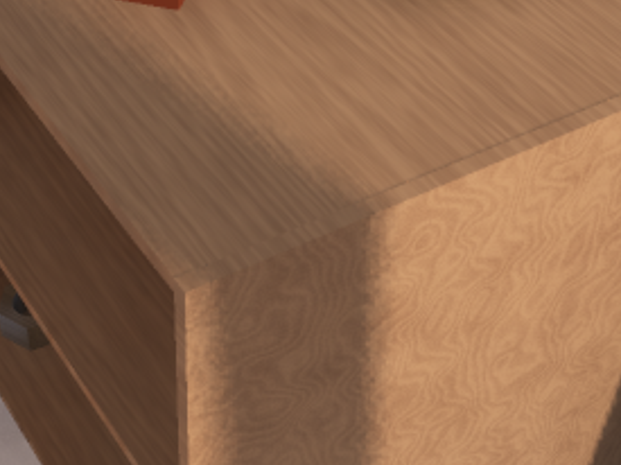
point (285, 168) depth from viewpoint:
17.7 in
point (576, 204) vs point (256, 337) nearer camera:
point (256, 337)
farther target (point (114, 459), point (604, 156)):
point (114, 459)
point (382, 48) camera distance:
19.9 in
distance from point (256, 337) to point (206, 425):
1.6 in
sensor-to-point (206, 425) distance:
18.0 in
